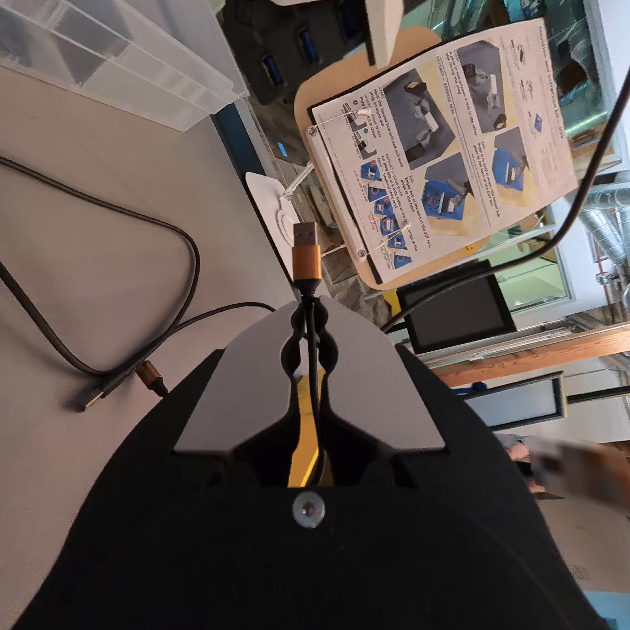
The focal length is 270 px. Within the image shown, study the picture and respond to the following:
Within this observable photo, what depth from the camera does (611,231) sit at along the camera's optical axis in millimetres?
2727

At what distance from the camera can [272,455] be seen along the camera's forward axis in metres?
0.07

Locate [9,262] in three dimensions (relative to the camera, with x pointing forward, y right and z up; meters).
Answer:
(0.168, -0.190, 0.032)

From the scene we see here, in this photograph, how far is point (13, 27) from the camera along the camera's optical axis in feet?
0.59

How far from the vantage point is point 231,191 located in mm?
424

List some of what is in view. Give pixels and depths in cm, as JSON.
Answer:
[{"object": "orange-collared plug", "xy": [305, 254], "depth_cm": 14.0}]

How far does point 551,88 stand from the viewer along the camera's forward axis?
483mm

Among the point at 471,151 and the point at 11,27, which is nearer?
the point at 11,27

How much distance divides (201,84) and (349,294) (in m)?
3.28

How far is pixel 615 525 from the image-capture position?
4595 mm

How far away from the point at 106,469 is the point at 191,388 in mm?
26

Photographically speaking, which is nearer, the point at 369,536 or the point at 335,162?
the point at 369,536

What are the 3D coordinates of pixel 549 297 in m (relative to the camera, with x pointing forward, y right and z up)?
(3.670, 3.081, 0.220)

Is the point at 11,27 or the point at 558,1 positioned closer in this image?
the point at 11,27

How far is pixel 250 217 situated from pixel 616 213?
3723mm

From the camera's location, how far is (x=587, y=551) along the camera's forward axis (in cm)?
450.7

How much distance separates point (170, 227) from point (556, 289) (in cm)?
482.9

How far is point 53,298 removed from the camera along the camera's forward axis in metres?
0.18
